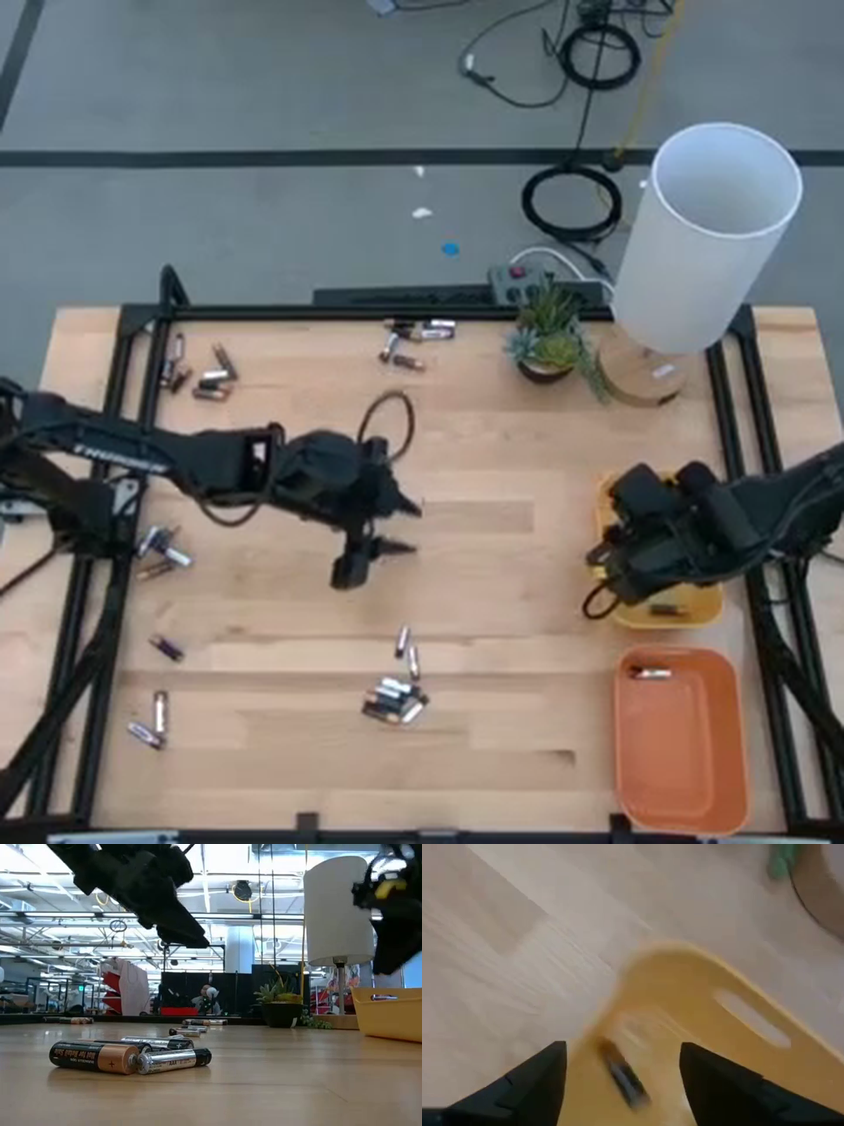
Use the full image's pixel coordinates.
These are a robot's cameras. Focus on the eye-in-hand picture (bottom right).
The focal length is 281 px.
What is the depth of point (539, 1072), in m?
0.08
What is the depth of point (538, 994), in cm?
20.4
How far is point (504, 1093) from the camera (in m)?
0.06
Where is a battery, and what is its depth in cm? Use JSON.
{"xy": [623, 1078], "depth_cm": 19.7}
